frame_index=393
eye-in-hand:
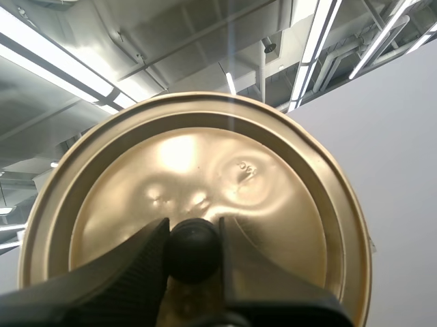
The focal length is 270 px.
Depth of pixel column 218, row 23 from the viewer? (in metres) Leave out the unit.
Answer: 1.9
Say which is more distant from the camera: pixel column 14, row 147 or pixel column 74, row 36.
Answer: pixel column 14, row 147
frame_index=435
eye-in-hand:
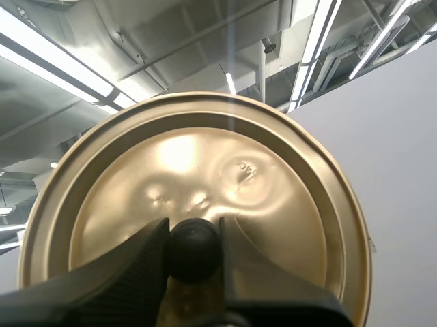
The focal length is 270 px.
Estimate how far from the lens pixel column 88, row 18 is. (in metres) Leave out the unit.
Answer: 1.6
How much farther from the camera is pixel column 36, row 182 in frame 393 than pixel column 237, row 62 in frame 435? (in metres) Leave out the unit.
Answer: 0.8
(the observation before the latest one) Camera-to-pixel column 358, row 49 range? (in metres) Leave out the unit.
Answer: 2.9
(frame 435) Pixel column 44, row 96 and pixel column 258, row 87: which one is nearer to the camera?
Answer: pixel column 44, row 96
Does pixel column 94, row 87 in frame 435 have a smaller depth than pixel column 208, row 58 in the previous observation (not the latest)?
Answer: Yes.
